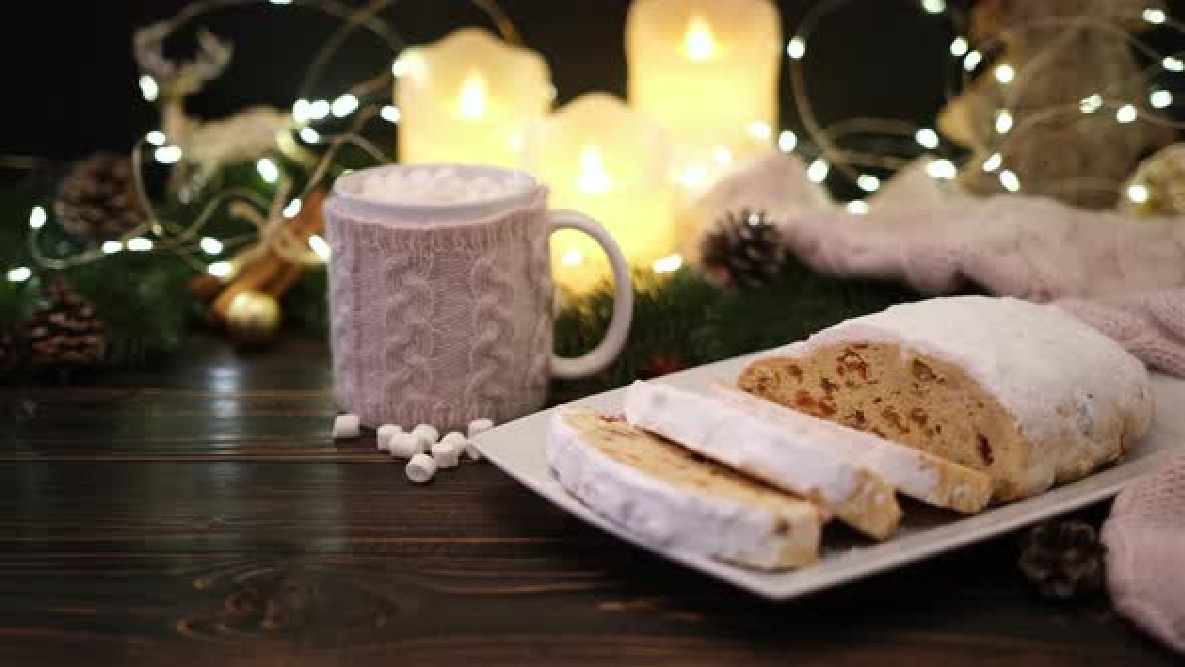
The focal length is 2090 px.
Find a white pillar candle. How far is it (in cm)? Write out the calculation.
Pixel: (603, 183)
Opposite edges: (587, 95), (607, 274)
Apparent size = √((607 − 587)² + (274 − 95)²) = 180 px
True size ≈ 8.9 cm
Distance = focal length × true size ÷ apparent size = 2090 × 8.9 ÷ 180 = 103.3 cm
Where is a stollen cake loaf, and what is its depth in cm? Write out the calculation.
Pixel: (971, 386)
Opposite edges: (754, 362), (1151, 410)
Apparent size = √((1151 − 754)² + (410 − 362)²) = 400 px
True size ≈ 15.0 cm
Distance = focal length × true size ÷ apparent size = 2090 × 15.0 ÷ 400 = 78.4 cm
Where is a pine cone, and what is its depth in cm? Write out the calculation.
Pixel: (99, 197)
Opposite edges: (79, 236), (123, 155)
Apparent size = √((123 − 79)² + (236 − 155)²) = 92 px
True size ≈ 4.8 cm
Distance = focal length × true size ÷ apparent size = 2090 × 4.8 ÷ 92 = 109.0 cm
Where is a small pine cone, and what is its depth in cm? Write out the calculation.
Pixel: (1063, 559)
Opposite edges: (1023, 541), (1103, 577)
Apparent size = √((1103 − 1023)² + (577 − 541)²) = 88 px
True size ≈ 3.1 cm
Distance = focal length × true size ÷ apparent size = 2090 × 3.1 ÷ 88 = 73.6 cm
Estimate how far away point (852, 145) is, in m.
1.230
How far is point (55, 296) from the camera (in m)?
0.977
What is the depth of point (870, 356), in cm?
79.3
